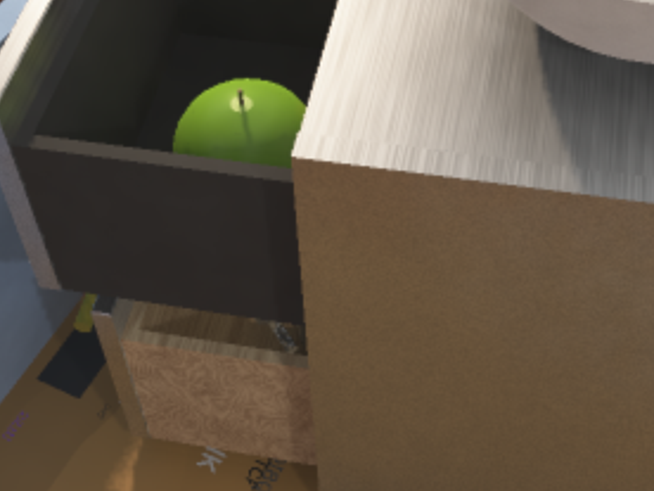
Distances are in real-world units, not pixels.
The distance of the spot at pixel x=50, y=273 from the spot at pixel x=354, y=385 is about 0.170 m.
The range from the camera to the spot at pixel x=477, y=487 is 0.658 m.
For the spot at pixel x=408, y=449 versus the spot at pixel x=477, y=138, closer to the camera is the spot at pixel x=477, y=138.
The distance from the spot at pixel x=408, y=449 to the spot at pixel x=477, y=487 is 0.051 m.
From the lens, the spot at pixel x=50, y=273 is about 0.607 m away.
Along the camera's viewing axis, the spot at pixel x=155, y=17 is 0.683 m out.
Going straight from the spot at pixel x=155, y=17 to the spot at pixel x=477, y=138 covers 0.288 m.
